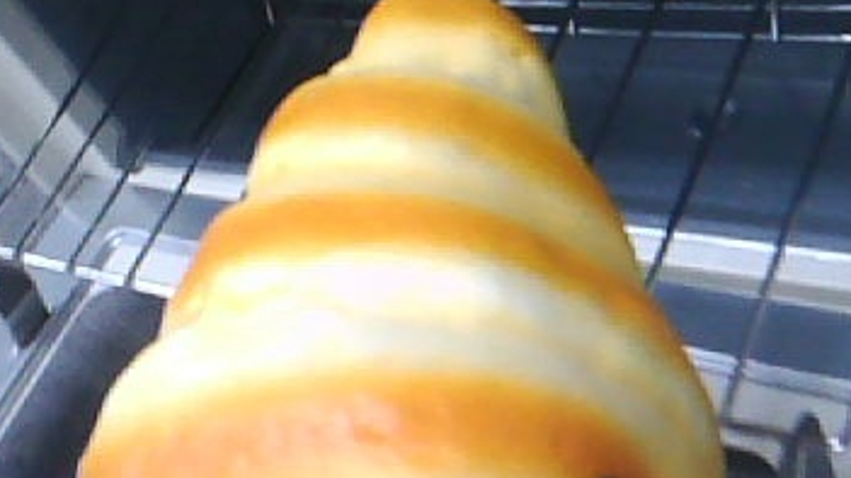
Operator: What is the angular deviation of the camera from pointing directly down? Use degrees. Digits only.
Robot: 45
